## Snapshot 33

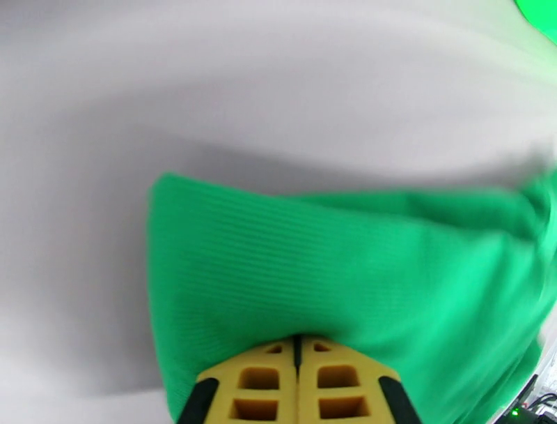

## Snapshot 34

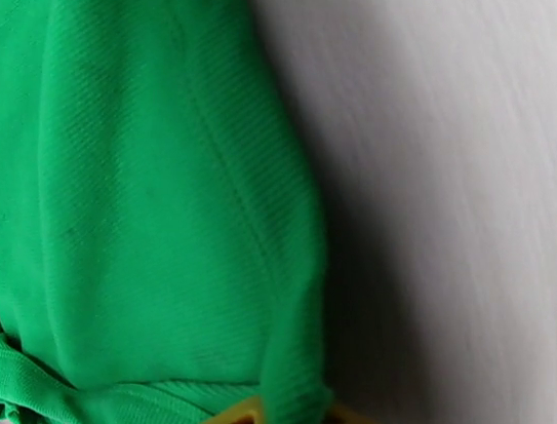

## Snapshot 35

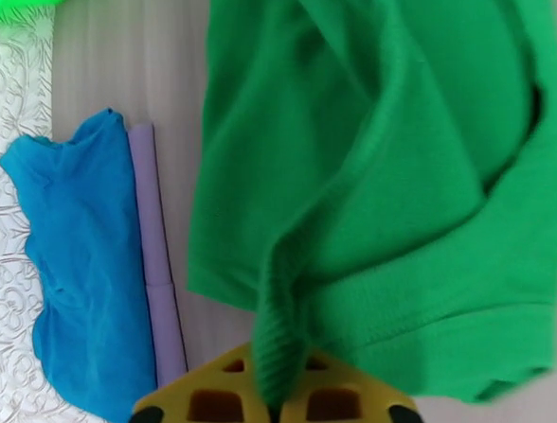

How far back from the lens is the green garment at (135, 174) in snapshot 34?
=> 9.8 centimeters
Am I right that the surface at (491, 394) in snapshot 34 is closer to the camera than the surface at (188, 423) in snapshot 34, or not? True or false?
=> true
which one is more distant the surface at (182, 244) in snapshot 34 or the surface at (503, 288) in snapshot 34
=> the surface at (182, 244) in snapshot 34
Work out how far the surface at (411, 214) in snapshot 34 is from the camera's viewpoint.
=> 8.0 centimeters
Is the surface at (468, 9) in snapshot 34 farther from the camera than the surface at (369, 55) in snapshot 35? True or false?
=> false
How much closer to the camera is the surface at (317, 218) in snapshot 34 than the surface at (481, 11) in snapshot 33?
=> 4.2 centimeters
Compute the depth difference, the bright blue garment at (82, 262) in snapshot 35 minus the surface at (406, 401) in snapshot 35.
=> 19.3 centimeters
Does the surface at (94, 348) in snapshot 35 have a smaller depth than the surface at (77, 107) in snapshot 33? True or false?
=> false
